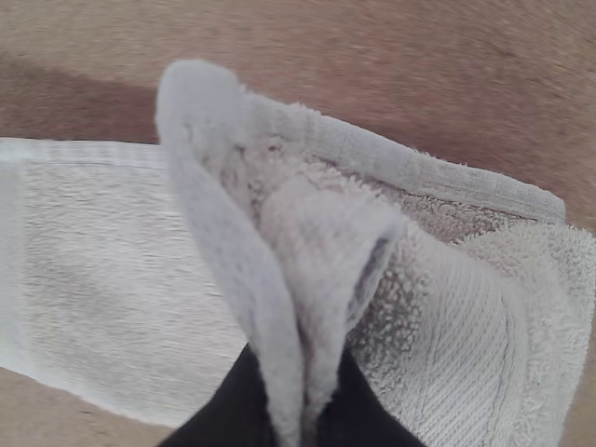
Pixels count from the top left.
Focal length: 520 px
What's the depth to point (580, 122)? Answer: I'd estimate 165 mm.
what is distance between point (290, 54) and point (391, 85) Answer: I get 37 mm.
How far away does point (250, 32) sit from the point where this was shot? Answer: Close to 169 mm.
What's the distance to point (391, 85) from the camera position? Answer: Depth: 169 mm.
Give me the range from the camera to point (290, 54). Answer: Close to 170 mm.
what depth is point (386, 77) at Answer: It's roughly 169 mm from the lens.
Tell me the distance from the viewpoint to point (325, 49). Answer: It's about 169 mm away.
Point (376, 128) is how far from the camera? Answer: Depth: 171 mm.
